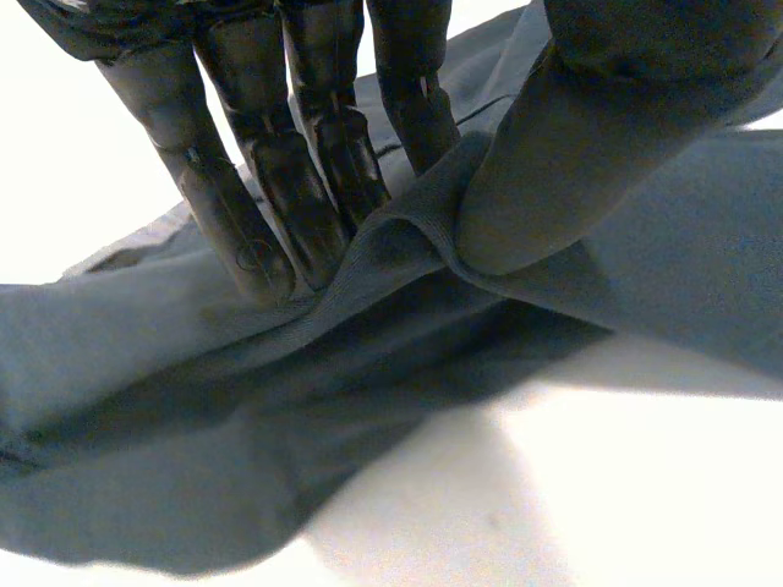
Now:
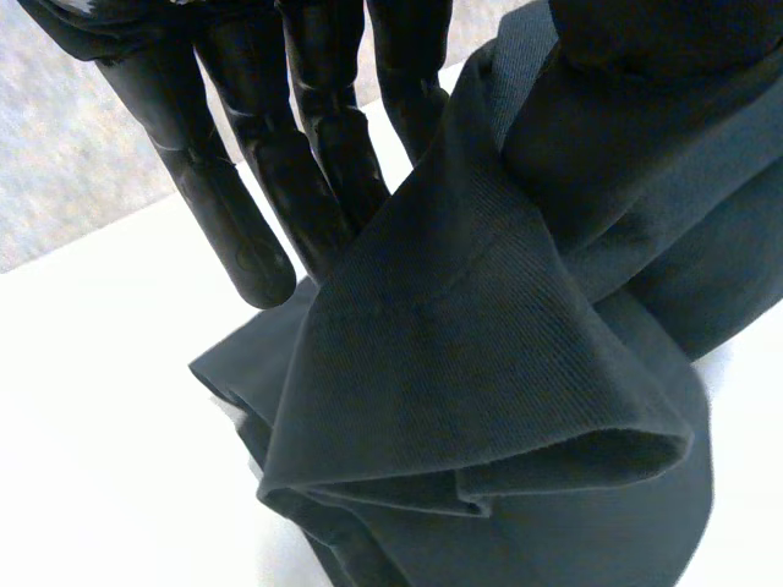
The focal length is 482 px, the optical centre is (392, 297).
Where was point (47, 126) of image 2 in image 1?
out of view
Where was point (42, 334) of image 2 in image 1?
out of view
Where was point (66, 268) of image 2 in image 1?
out of view
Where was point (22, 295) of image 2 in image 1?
out of view
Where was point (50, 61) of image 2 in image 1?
out of view
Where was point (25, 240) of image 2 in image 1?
out of view
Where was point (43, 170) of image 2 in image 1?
out of view
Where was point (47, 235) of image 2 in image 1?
out of view
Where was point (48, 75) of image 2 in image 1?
out of view
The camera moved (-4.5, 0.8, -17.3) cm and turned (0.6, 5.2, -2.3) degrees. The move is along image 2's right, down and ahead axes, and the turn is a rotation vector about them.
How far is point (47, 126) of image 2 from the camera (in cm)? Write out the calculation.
Same point in image 1: out of view, so can't triangulate
Estimated depth ≈ 60.1 cm
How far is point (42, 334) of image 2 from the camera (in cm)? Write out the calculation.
Same point in image 1: out of view, so can't triangulate
Estimated depth ≈ 50.3 cm
